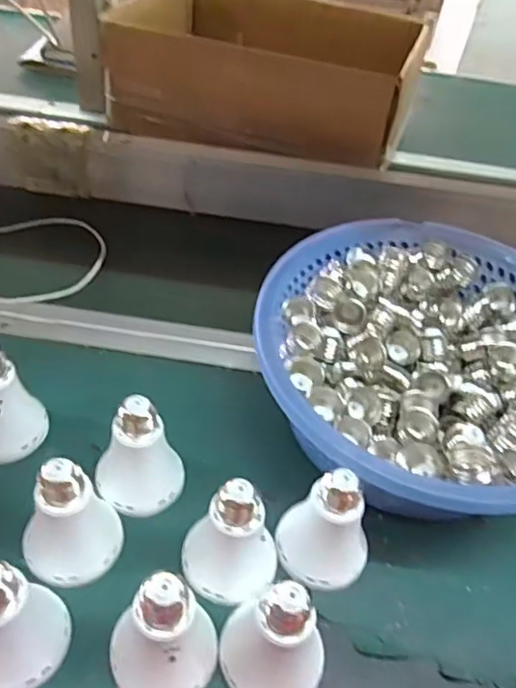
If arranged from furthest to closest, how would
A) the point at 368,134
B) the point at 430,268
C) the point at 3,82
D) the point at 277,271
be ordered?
the point at 3,82 > the point at 368,134 > the point at 430,268 > the point at 277,271

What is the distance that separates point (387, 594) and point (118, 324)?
13.97 inches

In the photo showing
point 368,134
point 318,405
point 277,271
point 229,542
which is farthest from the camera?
point 368,134

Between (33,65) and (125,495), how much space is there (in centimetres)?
89.1

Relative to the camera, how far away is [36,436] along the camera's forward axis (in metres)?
0.458

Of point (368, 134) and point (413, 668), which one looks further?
point (368, 134)

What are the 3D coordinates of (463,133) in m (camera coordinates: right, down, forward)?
(0.391, -0.401, 1.130)

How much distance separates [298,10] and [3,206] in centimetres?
55.8

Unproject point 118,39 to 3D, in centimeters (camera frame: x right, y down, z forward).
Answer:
(-18.1, -39.6, 76.5)

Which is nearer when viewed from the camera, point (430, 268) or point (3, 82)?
point (430, 268)

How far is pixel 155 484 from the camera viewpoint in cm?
42.6

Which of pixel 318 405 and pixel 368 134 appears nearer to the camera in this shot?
pixel 318 405

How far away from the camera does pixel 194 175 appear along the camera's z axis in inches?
27.95

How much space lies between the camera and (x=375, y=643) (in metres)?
0.381

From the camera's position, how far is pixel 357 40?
3.075 feet

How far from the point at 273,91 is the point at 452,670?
68.0 centimetres

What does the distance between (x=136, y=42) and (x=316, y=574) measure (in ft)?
2.267

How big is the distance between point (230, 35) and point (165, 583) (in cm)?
94.1

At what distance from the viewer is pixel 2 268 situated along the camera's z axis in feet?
2.381

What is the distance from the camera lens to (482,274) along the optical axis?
1.754ft

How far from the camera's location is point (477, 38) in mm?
2102

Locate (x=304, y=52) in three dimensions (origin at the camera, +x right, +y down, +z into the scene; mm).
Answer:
(77, -481, 977)

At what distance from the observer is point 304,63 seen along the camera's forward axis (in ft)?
2.410
